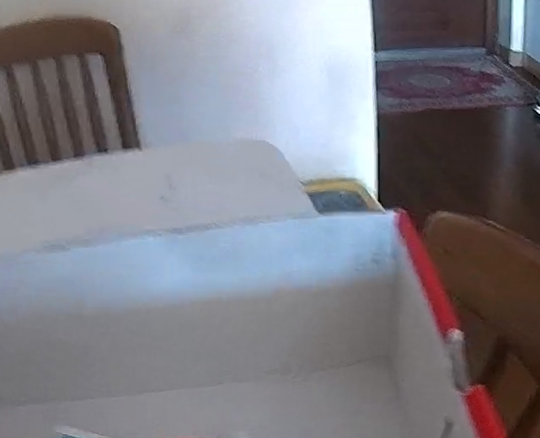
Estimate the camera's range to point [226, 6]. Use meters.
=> 1.167 meters from the camera.
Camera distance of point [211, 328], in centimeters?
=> Looks like 31.8 centimeters.
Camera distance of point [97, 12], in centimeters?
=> I'd estimate 111.9 centimeters.
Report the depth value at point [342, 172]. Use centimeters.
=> Around 139.1 centimeters.
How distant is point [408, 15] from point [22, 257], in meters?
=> approx 2.746 meters
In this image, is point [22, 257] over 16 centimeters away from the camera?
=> Yes.
